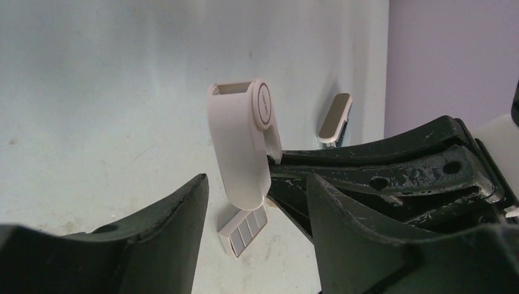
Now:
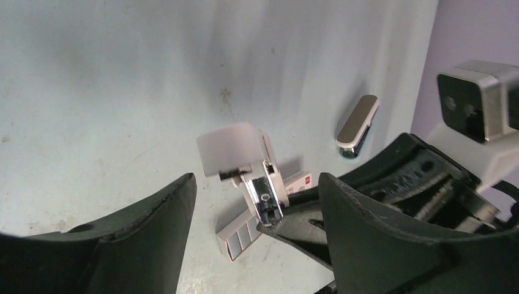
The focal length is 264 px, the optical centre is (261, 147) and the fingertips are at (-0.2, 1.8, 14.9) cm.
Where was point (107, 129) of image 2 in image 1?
[107, 130]
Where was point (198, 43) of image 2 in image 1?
[183, 48]
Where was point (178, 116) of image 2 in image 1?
[171, 117]
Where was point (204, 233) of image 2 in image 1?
[207, 231]
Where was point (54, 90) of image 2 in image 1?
[55, 93]
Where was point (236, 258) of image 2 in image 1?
[239, 256]
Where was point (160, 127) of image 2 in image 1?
[155, 127]
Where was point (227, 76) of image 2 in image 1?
[213, 79]
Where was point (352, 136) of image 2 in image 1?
[332, 131]
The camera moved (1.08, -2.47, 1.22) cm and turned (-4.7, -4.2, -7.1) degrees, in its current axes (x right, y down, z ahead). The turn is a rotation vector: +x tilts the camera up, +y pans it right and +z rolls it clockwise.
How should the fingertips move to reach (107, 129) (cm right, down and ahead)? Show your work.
Match in image 1: (107, 130)
Lens distortion: small
With the camera's turn undone = (107, 130) rotated by (4.7, 4.2, 7.1) degrees = (135, 92)
Disparity in y = 92 − 129 = -37 px
Pixels from centre = 92 − 147 = -55 px
Depth = (focal length × move down − pixels from centre × move ahead) ÷ disparity = (264 × (-2.47) − (-55) × 1.22) ÷ (-37) = (-652.08 − (-67.1)) ÷ (-37) = -584.98 ÷ (-37) = 15.8 cm
Right of the camera = (x − centre x) × depth ÷ focal length = (107 − 261) × 15.8 ÷ 264 = -9.2 cm
Down from the camera = (y − centre y) × depth ÷ focal length = (129 − 147) × 15.8 ÷ 264 = -1.1 cm
From the fingertips = (right, down, depth) − fingertips = (-9.2, -1.1, 15.8) − (-0.2, 1.8, 14.9) = (-9.0, -2.9, 0.9) cm
Between the fingers? no
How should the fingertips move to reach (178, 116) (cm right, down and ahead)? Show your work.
Match in image 1: (171, 117)
Lens distortion: small
With the camera's turn undone = (171, 117) rotated by (4.7, 4.2, 7.1) degrees = (197, 86)
Disparity in y = 86 − 116 = -30 px
Pixels from centre = 86 − 147 = -61 px
Depth = (focal length × move down − pixels from centre × move ahead) ÷ disparity = (264 × (-2.47) − (-61) × 1.22) ÷ (-30) = (-652.08 − (-74.42)) ÷ (-30) = -577.66 ÷ (-30) = 19.3 cm
Right of the camera = (x − centre x) × depth ÷ focal length = (178 − 261) × 19.3 ÷ 264 = -6.1 cm
Down from the camera = (y − centre y) × depth ÷ focal length = (116 − 147) × 19.3 ÷ 264 = -2.3 cm
From the fingertips = (right, down, depth) − fingertips = (-6.1, -2.3, 19.3) − (-0.2, 1.8, 14.9) = (-5.9, -4.1, 4.4) cm
Between the fingers? no
